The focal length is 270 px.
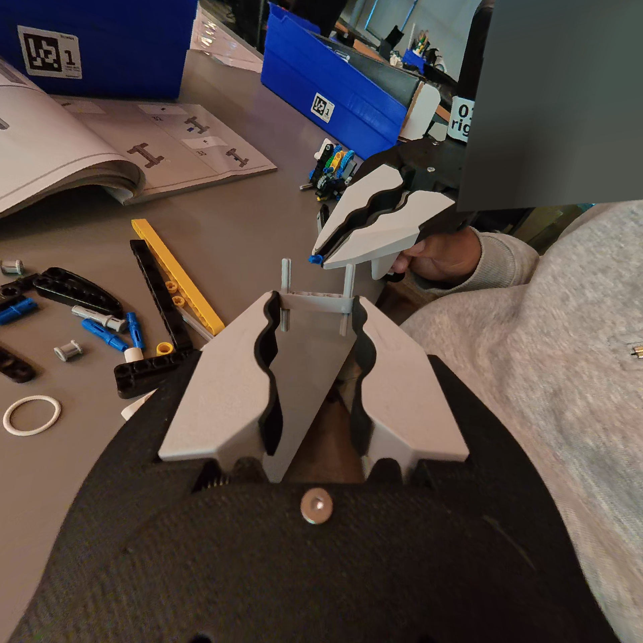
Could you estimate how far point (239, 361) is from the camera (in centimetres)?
8.9

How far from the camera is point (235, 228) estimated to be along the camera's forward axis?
0.776 feet

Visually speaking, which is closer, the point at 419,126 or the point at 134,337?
the point at 134,337

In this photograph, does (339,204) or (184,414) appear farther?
(339,204)

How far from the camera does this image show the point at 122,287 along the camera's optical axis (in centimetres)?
16.0

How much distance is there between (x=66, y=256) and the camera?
0.156 metres

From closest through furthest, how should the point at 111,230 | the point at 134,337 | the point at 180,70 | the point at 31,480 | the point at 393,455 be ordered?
the point at 393,455, the point at 31,480, the point at 134,337, the point at 111,230, the point at 180,70

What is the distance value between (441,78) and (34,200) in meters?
1.822

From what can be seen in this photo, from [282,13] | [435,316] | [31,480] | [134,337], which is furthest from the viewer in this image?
[282,13]

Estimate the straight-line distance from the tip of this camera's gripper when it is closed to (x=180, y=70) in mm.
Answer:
342

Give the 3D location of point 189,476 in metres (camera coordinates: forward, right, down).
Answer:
(0.058, -0.028, 0.033)

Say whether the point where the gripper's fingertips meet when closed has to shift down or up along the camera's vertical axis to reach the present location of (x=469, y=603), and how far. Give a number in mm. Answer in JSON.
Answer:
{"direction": "down", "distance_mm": 56}

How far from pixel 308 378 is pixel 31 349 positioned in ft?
0.458

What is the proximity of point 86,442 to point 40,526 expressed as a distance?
0.028 metres

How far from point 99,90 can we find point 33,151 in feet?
0.533

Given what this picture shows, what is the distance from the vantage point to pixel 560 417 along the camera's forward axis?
0.522ft

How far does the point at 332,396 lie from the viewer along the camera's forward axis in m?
0.188

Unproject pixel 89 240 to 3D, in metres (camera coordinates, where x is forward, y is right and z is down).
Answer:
(0.168, -0.144, -0.050)

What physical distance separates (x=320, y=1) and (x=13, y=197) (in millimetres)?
2656

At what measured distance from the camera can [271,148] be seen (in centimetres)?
36.6

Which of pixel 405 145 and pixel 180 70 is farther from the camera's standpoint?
pixel 180 70

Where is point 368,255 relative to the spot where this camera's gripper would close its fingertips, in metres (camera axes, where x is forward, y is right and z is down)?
(0.016, 0.030, -0.027)

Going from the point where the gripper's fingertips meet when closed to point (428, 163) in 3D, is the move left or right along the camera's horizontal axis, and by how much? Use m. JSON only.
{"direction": "right", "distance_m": 0.080}

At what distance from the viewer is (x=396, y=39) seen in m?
3.341

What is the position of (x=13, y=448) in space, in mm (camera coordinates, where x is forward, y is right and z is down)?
(104, -118, 49)

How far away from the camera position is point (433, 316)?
0.771 feet

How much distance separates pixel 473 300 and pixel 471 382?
82mm
